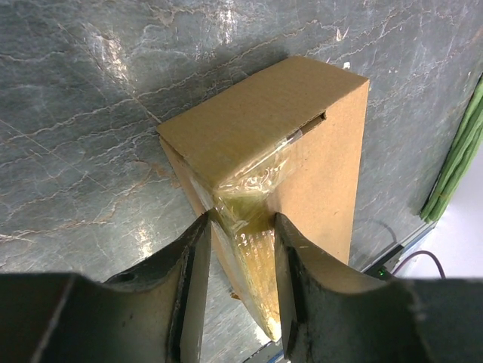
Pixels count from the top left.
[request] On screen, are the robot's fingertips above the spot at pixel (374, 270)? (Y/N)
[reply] Y
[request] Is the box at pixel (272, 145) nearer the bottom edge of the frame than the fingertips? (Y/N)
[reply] N
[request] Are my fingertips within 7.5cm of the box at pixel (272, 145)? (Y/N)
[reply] Y
